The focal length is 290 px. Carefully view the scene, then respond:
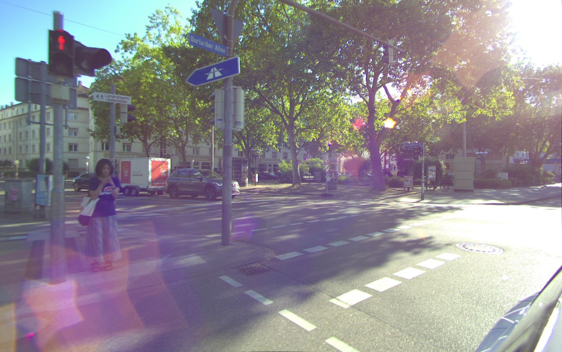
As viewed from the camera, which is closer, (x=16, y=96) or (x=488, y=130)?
(x=16, y=96)

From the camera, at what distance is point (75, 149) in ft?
193

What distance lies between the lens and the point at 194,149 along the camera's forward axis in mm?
64405

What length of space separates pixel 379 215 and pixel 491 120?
53.2 metres

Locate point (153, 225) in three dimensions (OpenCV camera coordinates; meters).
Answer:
(-3.47, 1.43, 8.17)

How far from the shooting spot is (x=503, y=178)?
2884 centimetres

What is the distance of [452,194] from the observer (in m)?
19.3

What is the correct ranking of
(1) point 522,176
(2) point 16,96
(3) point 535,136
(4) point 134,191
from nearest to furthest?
(2) point 16,96 < (4) point 134,191 < (1) point 522,176 < (3) point 535,136

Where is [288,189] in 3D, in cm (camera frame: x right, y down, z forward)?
(92, 135, 2379)

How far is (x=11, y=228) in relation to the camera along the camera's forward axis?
23.0 feet

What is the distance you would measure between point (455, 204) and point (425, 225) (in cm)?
671

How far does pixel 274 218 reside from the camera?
9258mm

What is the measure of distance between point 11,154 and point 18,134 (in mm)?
5915

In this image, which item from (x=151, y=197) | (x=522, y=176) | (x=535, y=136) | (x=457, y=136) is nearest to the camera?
(x=151, y=197)

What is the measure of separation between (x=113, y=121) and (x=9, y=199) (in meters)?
21.6

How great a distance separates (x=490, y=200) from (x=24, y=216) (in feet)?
67.3

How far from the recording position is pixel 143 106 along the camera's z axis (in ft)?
87.1

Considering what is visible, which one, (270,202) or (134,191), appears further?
(134,191)

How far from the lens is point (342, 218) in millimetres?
9229

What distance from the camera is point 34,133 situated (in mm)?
61823

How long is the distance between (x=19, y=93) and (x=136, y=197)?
9154 mm

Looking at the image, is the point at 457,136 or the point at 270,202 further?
the point at 457,136

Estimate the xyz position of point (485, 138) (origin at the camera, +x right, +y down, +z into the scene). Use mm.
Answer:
(37815, -5880, 52665)
